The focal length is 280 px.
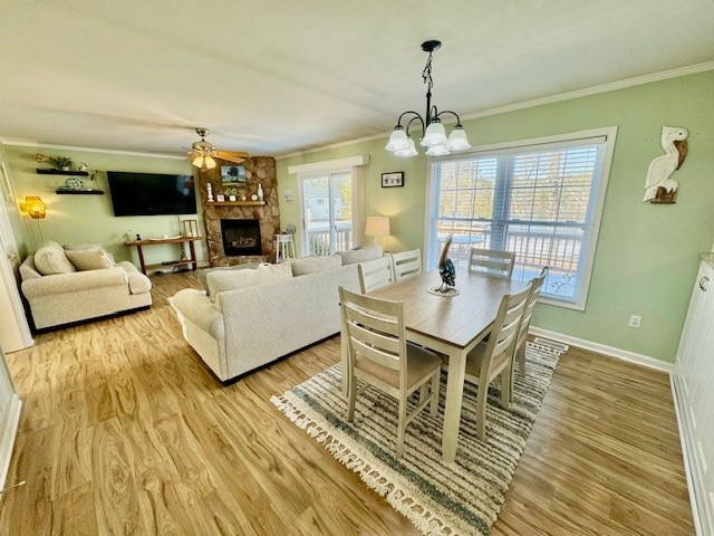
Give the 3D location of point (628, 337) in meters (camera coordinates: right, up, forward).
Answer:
(2.44, -0.63, 2.49)

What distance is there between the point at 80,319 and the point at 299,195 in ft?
12.3

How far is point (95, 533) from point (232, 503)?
56 centimetres

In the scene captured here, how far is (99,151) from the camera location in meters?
4.86

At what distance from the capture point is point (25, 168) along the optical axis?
434 cm

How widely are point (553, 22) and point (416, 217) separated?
239cm

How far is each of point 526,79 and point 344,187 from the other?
307cm

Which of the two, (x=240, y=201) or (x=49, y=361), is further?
(x=240, y=201)

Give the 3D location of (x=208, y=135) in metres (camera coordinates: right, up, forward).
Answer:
(-2.12, 1.88, 3.95)

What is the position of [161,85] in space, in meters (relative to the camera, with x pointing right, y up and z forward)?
(-1.59, 1.49, 2.26)

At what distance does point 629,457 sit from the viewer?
5.15 ft

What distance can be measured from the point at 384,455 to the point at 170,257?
6.08 metres

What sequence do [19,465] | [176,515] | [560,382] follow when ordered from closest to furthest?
[176,515], [19,465], [560,382]

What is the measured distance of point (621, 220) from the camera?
2404 millimetres

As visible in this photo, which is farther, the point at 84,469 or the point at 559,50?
the point at 559,50

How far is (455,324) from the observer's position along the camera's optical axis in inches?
60.1

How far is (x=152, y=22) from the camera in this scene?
1513 mm

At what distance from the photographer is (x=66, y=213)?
4734mm

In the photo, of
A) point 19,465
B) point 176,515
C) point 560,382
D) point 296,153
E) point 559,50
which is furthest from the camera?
point 296,153

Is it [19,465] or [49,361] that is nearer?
[19,465]

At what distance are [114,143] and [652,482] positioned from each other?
6893 mm

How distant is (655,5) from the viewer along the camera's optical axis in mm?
1405

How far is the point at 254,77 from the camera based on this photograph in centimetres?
218
